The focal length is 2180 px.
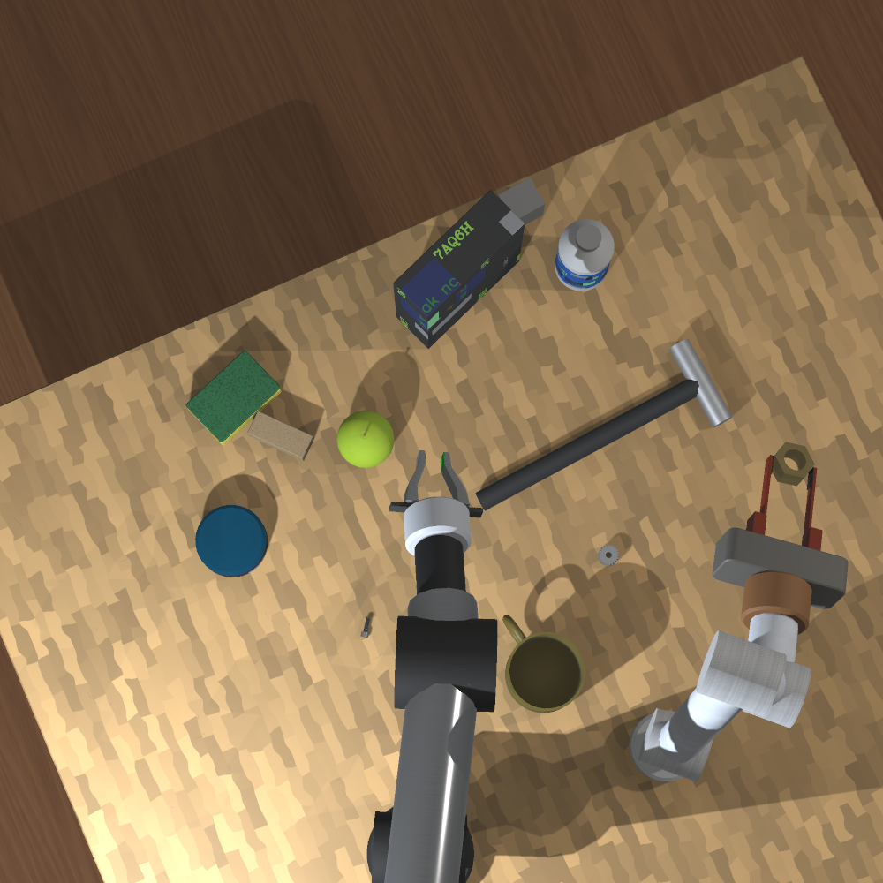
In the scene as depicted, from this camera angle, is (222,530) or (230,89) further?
(230,89)

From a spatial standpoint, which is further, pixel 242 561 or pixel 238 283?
pixel 238 283

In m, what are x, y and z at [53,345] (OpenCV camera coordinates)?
(-0.627, -0.155, 3.523)

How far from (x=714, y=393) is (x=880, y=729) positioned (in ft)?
1.472

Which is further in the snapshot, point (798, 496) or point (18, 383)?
point (18, 383)

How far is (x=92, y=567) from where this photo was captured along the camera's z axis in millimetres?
2638

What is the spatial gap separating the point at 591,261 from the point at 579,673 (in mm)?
489

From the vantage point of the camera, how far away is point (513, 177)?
11.697 ft

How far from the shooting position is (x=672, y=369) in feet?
8.773

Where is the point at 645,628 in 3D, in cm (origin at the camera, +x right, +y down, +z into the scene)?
(24.5, 22.5, 262.6)

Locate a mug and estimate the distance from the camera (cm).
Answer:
(543, 669), 261.5 cm

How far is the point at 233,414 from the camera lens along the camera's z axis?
2.636 meters

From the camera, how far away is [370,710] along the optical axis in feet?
8.569

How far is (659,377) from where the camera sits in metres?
2.673

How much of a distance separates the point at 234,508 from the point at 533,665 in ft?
1.330

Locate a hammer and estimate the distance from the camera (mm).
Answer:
[618,426], 2638 mm

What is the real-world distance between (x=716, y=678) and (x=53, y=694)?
0.912 m

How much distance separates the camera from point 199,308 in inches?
139.07

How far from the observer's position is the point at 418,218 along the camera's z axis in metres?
3.555
